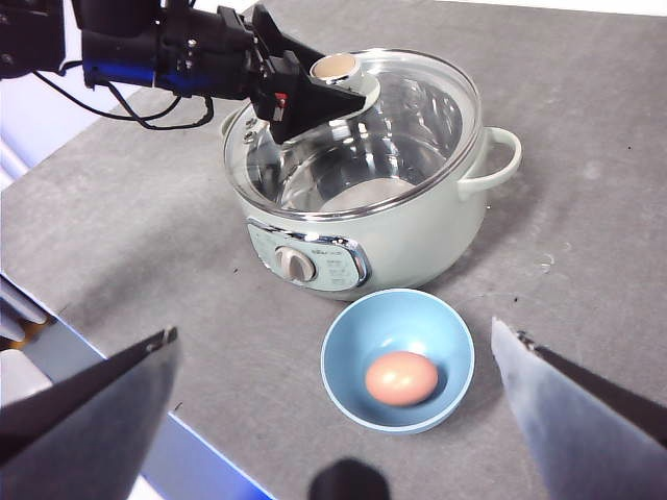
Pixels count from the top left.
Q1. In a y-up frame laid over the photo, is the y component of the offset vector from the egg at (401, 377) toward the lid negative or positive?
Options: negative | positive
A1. positive

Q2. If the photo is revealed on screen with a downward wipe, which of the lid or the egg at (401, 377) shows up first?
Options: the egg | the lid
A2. the lid

